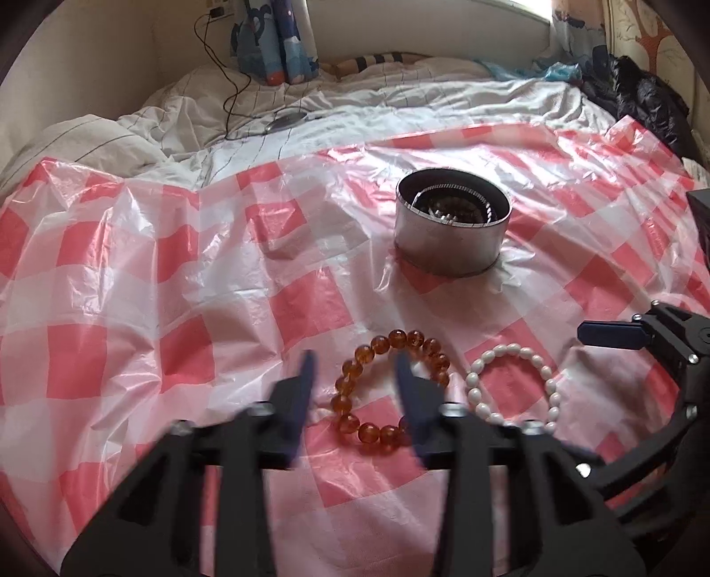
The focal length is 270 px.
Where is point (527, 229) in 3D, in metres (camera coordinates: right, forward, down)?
(0.164, 0.215, -0.056)

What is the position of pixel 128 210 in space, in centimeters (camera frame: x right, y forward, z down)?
(-23.5, 20.6, -8.3)

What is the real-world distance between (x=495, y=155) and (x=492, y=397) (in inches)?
13.10

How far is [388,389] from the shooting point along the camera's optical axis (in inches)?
5.91

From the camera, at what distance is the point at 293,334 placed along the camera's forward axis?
0.189 meters

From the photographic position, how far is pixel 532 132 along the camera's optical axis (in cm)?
33.9

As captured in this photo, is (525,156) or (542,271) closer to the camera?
(542,271)

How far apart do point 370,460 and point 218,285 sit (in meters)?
0.171

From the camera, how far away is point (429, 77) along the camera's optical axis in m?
0.659

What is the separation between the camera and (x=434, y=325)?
179 mm

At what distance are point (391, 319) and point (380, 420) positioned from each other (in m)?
0.068

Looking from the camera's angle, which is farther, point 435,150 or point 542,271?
point 435,150

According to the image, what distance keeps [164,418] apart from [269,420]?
0.126 meters

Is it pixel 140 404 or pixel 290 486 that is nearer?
pixel 290 486

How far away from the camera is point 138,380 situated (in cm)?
15.7

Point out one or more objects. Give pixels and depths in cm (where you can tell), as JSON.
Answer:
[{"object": "amber bead bracelet", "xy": [437, 357]}, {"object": "white bead bracelet", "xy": [510, 351]}, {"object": "round metal tin", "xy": [451, 242], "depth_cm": 18.2}, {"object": "black cable", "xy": [231, 98]}, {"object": "bed", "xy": [400, 102], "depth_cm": 57.1}]

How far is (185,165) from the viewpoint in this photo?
1.483 ft

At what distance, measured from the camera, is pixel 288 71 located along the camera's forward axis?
0.634 metres
